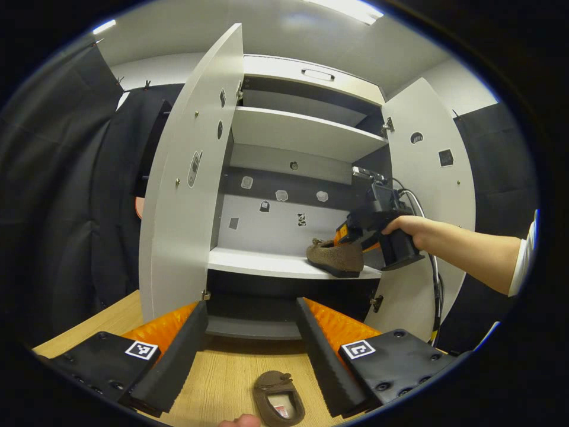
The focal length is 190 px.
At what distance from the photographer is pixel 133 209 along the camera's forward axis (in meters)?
0.751

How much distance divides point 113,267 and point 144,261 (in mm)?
1021

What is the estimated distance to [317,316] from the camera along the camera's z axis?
0.380ft

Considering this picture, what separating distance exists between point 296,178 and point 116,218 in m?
0.945

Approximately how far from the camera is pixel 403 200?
1.364 feet

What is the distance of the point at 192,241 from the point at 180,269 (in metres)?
0.054

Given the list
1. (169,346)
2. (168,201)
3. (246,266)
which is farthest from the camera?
(246,266)

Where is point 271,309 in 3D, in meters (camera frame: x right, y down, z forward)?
(-0.032, 0.373, 0.573)

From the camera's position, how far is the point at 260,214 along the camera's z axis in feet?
2.174

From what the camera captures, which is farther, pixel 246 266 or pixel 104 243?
pixel 104 243

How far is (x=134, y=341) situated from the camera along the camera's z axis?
51mm

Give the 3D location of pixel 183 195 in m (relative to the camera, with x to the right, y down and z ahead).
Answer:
(-0.108, -0.023, 0.183)

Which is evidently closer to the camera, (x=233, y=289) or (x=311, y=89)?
(x=311, y=89)

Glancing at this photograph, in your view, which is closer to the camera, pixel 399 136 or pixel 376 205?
pixel 376 205

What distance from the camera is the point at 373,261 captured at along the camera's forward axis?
0.520 m

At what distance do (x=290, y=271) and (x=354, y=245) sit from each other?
161 millimetres

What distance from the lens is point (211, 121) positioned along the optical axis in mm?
234

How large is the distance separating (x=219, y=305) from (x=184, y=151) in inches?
22.53

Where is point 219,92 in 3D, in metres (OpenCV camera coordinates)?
(-0.091, -0.218, 0.229)

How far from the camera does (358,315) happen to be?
1.641 ft

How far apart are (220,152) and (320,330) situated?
0.345 metres

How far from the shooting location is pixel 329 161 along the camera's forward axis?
0.713 metres

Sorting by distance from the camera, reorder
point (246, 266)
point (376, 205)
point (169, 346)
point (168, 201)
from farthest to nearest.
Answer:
point (246, 266), point (376, 205), point (168, 201), point (169, 346)
